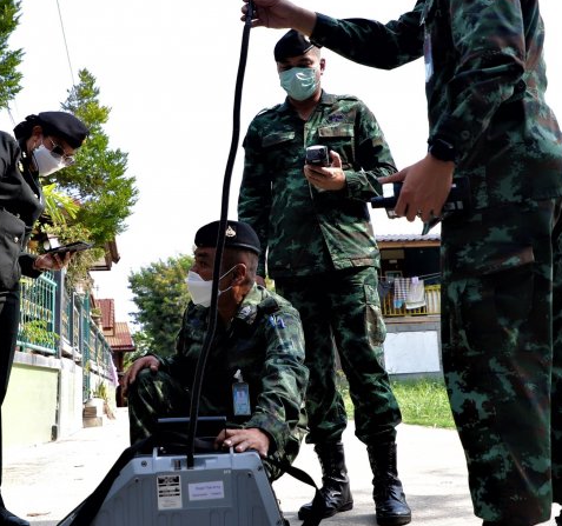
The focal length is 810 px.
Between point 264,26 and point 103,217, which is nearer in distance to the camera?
point 264,26

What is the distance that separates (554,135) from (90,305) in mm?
17517

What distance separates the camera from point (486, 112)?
1745 mm

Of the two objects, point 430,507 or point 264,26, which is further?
point 430,507

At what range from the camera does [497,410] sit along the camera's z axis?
1.80 m

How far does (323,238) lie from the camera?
3.19 m

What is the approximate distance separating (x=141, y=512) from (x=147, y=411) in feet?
2.89

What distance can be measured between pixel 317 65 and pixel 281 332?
4.40 feet

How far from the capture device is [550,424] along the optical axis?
1.93 m

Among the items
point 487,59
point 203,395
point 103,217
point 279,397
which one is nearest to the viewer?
point 487,59

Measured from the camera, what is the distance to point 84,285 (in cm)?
1590

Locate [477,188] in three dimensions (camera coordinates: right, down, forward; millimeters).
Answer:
(464, -175, 1883)

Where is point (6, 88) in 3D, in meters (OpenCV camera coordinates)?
(-6.23, -3.96, 18.40)

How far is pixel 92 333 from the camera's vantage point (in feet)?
60.2

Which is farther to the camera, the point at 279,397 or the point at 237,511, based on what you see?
the point at 279,397

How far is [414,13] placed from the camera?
2.56m

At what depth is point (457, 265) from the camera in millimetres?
1871

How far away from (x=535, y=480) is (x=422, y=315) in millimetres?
27247

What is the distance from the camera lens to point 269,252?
11.1 ft

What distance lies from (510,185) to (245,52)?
2.48 feet

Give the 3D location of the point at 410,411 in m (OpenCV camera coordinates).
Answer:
(1.75, 2.00, 10.83)

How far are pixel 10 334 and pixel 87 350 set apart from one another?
42.1 ft

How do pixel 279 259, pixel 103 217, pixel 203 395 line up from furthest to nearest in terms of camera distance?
pixel 103 217, pixel 279 259, pixel 203 395
